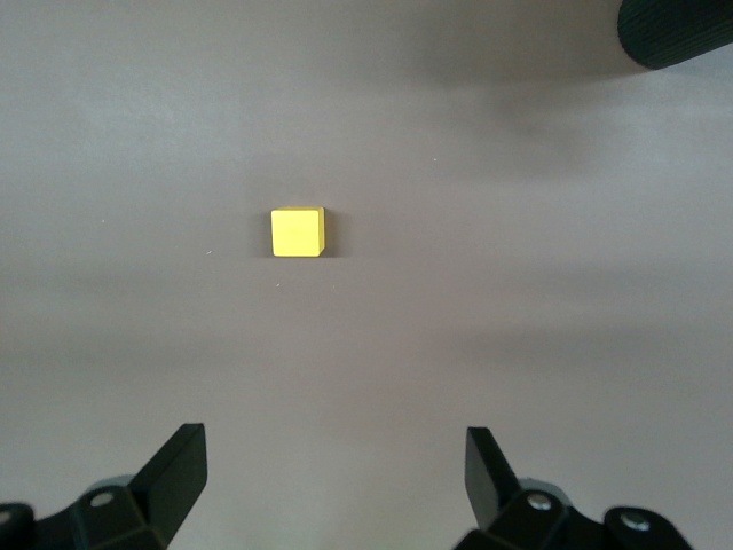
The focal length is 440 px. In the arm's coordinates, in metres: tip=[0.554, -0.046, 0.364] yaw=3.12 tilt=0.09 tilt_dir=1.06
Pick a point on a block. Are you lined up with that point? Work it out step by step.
Block: at (299, 226)
Where the gripper would land: (369, 267)
Error right in the image: about -0.073 m
Error up in the image: about 0.052 m
Image right, in the arm's axes = (cos(yaw), sin(yaw)) = (cos(3.12), sin(3.12)) = (-1.000, 0.022)
Image up, in the arm's axes = (-sin(yaw), cos(yaw)) = (-0.022, -1.000)
Move = error right * image right + error up * image up = -0.073 * (-1.000, 0.022) + 0.052 * (-0.022, -1.000) = (0.072, -0.054) m
Target = tip + move = (0.554, -0.046) + (0.072, -0.054) = (0.626, -0.100) m
Distance to move = sqrt(0.072^2 + (-0.054)^2) = 0.090 m
Lined up (within 0.02 m)? 0.090 >= 0.02, so no
